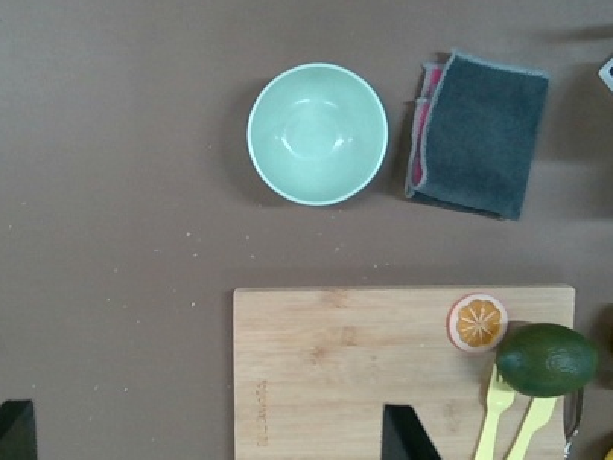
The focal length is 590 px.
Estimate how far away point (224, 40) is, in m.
0.545
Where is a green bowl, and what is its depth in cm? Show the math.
Location: (318, 124)
Edge pixels: (317, 64), (317, 204)
Span in pixels = 204 - 64 = 140 px
Physical span ≈ 12.0 cm
Distance from the camera = focal length · physical span / span in pixels = 590 · 12.0 / 140 = 50.6 cm
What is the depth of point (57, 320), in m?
0.571
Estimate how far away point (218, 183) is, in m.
0.560
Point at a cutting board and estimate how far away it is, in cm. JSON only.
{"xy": [321, 354], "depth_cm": 56.6}
